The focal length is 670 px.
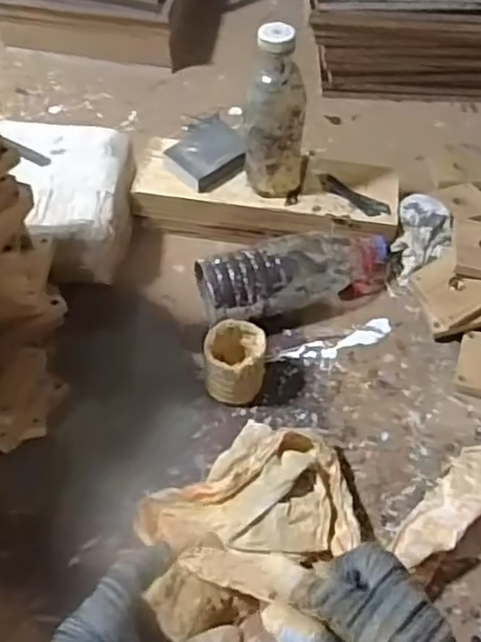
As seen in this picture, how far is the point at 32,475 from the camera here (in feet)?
2.292

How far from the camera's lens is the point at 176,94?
3.563ft

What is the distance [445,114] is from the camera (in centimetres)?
107.4

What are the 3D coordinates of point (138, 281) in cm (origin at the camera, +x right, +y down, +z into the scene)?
(-12.5, -5.2, 84.8)

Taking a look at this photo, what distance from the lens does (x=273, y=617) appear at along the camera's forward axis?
1.211ft

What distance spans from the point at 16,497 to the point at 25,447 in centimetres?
5.1

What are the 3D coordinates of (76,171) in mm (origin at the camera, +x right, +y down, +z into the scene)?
(-199, -186, 827)

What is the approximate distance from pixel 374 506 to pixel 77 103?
0.766 meters

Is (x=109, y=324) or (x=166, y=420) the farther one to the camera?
(x=109, y=324)

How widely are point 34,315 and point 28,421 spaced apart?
0.119 m

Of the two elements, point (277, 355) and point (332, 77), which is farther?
point (332, 77)

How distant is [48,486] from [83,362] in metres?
0.150

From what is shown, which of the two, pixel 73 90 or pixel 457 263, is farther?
pixel 73 90

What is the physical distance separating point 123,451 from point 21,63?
2.382 ft

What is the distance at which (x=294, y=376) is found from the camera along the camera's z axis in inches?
30.65

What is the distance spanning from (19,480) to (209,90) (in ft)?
2.245

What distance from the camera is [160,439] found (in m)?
0.729

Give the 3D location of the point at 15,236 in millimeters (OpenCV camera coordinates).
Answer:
(-205, -80, 629)

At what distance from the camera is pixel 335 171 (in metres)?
0.878

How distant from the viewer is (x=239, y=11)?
120.1 centimetres

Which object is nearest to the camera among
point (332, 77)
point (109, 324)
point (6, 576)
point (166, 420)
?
point (6, 576)

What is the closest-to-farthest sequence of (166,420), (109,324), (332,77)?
(166,420), (109,324), (332,77)

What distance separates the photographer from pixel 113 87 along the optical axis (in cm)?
108.9
